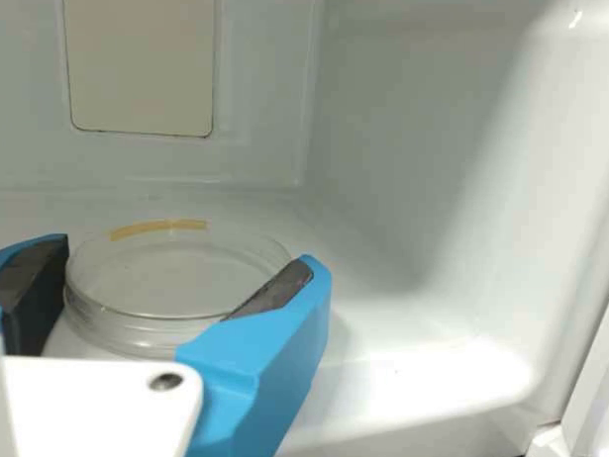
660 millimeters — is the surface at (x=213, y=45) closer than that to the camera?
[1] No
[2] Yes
[2]
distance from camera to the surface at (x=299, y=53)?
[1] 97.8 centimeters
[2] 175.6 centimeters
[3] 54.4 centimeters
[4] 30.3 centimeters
[4]
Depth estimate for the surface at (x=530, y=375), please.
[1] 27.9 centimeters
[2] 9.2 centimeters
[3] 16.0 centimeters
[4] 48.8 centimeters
[3]
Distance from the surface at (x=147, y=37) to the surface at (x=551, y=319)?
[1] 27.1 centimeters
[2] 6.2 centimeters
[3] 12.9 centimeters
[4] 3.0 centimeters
[1]
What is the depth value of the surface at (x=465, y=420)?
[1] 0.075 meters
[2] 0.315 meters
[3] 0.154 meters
[3]
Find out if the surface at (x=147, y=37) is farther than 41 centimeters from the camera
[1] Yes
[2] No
[2]
